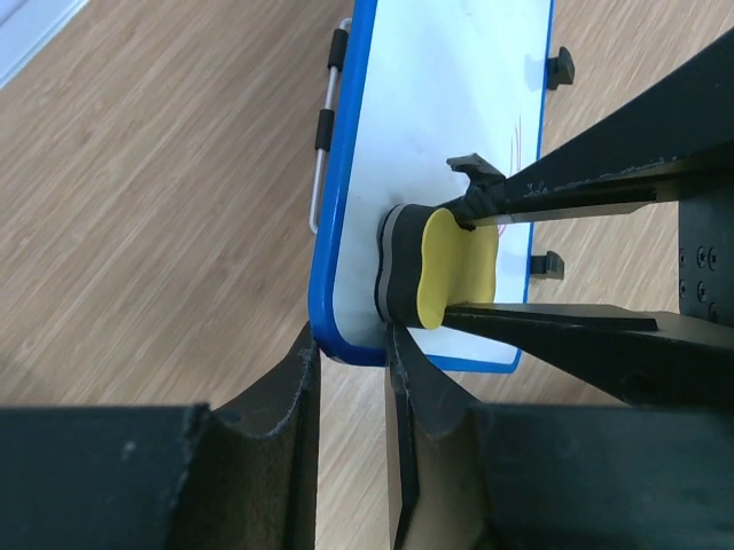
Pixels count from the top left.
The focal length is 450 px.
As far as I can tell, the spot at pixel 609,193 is 11.5 cm from the camera.
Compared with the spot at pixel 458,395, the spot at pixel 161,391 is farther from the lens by 17.1 cm.
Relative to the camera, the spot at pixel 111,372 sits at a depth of 25.3 cm.
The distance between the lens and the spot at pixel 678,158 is 8.4 cm.
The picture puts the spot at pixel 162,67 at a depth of 27.9 cm.
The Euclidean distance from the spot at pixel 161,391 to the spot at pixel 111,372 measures 2.9 cm.
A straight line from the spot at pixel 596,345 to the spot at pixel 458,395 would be 3.8 cm long.
